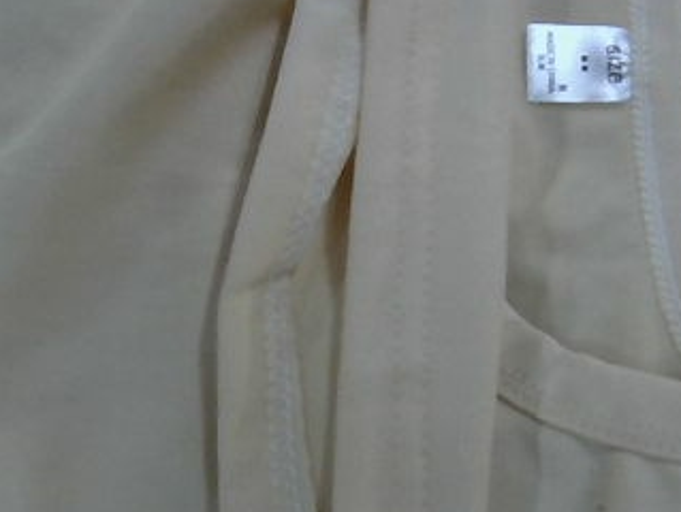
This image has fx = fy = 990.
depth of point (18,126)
0.230 m.
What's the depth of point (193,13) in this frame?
0.236 m.
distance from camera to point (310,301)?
0.229 m.
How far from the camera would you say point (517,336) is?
0.228 m.
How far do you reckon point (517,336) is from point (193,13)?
0.108 m.
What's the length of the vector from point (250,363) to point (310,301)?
0.020 m.
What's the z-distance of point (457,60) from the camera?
0.241 m.
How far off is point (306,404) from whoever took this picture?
0.224 m.
